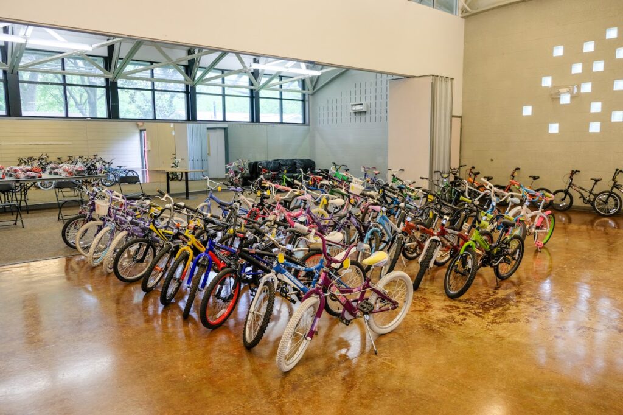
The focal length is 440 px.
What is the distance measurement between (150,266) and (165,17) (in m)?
3.04

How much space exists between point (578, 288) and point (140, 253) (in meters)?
4.09

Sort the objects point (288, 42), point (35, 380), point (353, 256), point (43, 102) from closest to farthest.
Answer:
point (35, 380), point (353, 256), point (288, 42), point (43, 102)

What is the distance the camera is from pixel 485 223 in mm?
3889

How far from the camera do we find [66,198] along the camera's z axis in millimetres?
8820

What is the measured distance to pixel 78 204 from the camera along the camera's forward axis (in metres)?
8.52

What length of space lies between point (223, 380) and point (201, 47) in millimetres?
4198

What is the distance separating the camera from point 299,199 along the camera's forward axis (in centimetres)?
595

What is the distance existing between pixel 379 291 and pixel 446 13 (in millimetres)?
7892

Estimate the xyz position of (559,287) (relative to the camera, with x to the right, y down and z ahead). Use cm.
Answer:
(230, 74, 404)

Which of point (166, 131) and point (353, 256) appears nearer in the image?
point (353, 256)

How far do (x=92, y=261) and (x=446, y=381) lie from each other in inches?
149

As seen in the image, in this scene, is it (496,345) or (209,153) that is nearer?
(496,345)

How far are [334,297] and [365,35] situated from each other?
5744 mm

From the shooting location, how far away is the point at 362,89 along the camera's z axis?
37.3 ft

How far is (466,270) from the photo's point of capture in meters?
3.80

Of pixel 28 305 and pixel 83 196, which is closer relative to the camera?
pixel 28 305

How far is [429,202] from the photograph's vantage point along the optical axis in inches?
192

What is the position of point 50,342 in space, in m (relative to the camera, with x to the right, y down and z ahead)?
(-1.79, 0.93, 2.99)

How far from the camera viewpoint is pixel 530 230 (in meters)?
5.21

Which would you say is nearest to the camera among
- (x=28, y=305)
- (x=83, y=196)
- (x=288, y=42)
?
(x=28, y=305)

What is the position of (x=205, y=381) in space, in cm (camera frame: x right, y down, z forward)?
(-61, 100, 251)

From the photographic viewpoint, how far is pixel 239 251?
2.90 meters
